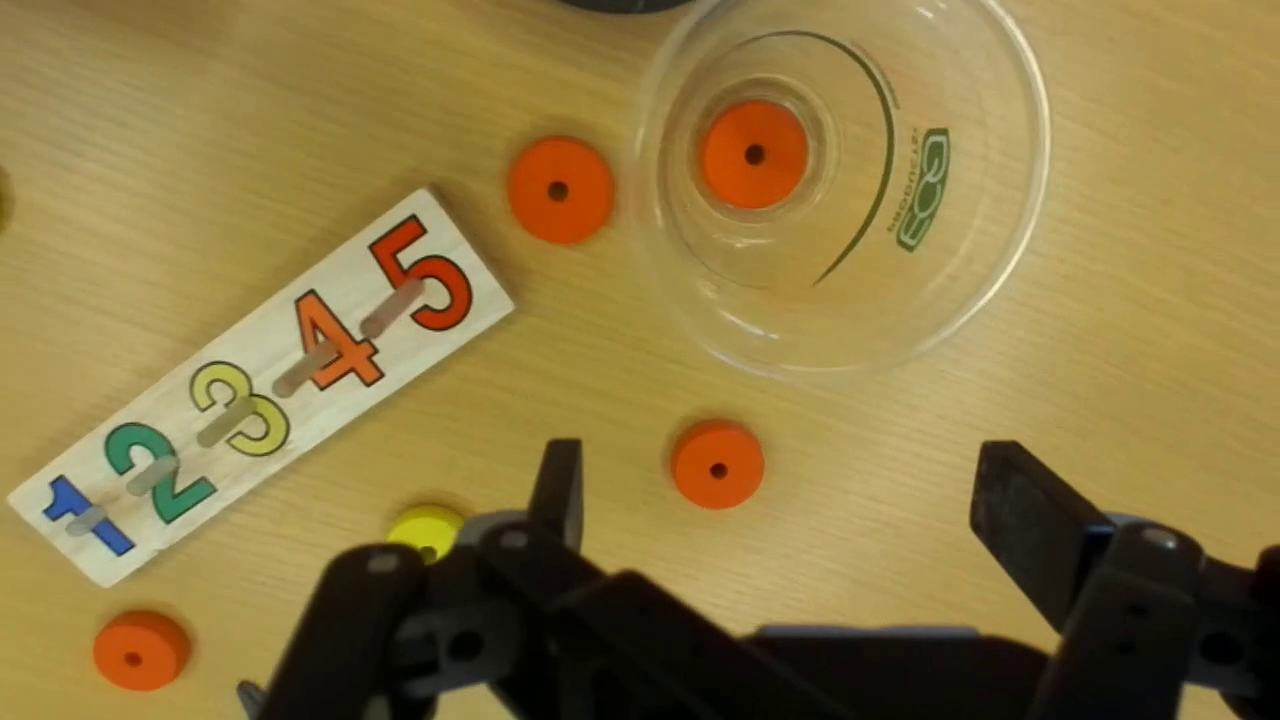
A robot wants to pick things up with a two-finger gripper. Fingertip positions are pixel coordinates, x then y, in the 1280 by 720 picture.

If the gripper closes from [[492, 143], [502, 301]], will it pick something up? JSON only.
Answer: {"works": false, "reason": "slips"}

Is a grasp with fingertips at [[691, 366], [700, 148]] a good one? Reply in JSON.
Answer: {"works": false, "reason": "misses"}

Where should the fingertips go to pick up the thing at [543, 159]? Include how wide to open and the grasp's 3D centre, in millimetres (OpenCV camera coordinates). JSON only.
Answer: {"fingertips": [[501, 128], [618, 248]], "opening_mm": 59, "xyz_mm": [-30, -64, 266]}

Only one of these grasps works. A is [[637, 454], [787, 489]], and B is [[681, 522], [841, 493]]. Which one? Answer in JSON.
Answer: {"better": "A", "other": "slips"}

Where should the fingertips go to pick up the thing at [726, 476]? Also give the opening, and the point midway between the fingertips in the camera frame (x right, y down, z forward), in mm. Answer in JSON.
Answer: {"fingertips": [[646, 479], [789, 445]], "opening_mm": 60, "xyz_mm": [31, 40, 302]}

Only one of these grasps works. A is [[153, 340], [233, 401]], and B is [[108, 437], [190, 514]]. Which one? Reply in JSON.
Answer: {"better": "B", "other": "misses"}

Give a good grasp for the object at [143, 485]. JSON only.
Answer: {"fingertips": [[127, 445], [185, 498]]}

